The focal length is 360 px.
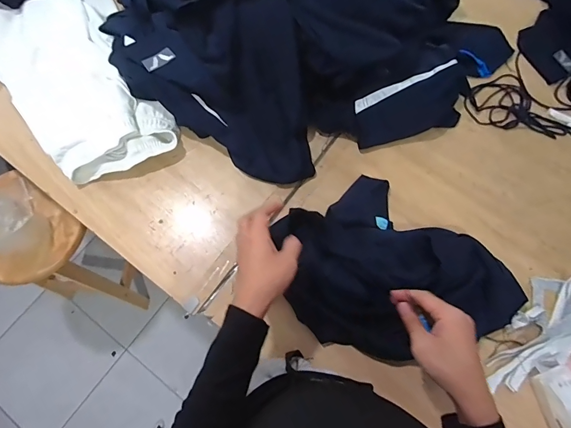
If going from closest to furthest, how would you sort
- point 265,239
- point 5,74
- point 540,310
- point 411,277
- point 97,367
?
point 265,239, point 411,277, point 540,310, point 5,74, point 97,367

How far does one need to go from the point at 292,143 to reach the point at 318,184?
0.328 ft

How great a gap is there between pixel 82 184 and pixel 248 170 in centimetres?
32.8

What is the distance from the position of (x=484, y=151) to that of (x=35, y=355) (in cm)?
166.1

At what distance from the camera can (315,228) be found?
2.108 ft

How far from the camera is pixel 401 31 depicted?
656 mm

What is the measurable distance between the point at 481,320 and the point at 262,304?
14.35 inches

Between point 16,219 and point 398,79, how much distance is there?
0.83 metres

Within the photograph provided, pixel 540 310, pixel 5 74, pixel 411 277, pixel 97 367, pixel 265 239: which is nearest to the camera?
pixel 265 239

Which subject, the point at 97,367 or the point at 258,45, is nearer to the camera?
the point at 258,45

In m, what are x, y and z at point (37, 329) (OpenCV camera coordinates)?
(-0.974, 0.453, 1.411)

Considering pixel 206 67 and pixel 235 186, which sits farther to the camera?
pixel 235 186

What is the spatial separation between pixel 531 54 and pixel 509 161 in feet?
0.92

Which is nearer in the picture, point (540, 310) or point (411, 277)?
point (411, 277)

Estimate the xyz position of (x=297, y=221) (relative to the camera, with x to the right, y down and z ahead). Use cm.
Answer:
(2.1, 1.3, 64.6)

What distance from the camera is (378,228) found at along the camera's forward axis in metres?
0.66

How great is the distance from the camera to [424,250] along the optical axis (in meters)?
0.63

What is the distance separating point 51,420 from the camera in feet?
4.40

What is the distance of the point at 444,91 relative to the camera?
2.495ft

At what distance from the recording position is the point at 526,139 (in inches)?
29.75

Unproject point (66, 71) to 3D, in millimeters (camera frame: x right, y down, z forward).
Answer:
(-449, -292, 722)

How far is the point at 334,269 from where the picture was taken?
23.85 inches

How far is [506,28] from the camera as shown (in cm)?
86.0
